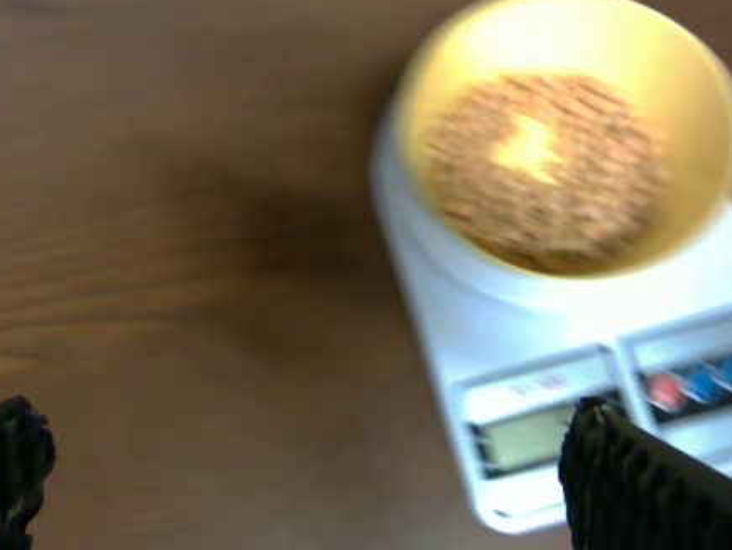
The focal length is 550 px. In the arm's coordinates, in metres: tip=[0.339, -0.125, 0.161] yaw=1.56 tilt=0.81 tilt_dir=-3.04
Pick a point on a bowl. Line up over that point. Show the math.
Bowl: at (573, 31)
Spot straight below the gripper: (352, 442)
Offset right in the image ≈ 0.097 m
Offset up in the image ≈ 0.159 m
Image right, in the arm's axes = (cos(yaw), sin(yaw)) = (cos(1.56), sin(1.56)) = (0.011, 1.000)
Image up, in the arm's axes = (-sin(yaw), cos(yaw)) = (-1.000, 0.011)
Move = offset right × image right + offset up × image up = 0.097 × (0.011, 1.000) + 0.159 × (-1.000, 0.011) = (-0.158, 0.099) m
Goal = tip + move = (0.339, -0.125) + (-0.158, 0.099) = (0.181, -0.026) m
Length of the move = √((-0.158)² + 0.099²) = 0.186 m
Already lined up (within 0.02 m)? 0.186 ≥ 0.02, so no
